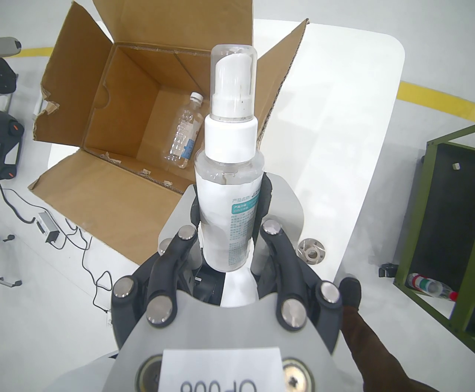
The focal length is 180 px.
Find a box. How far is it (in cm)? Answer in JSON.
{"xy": [114, 98], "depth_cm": 38.2}
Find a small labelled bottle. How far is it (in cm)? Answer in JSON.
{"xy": [188, 118], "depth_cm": 41.5}
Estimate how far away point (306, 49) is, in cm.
38.9
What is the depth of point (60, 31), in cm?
23.4
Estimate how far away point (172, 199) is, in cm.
28.5
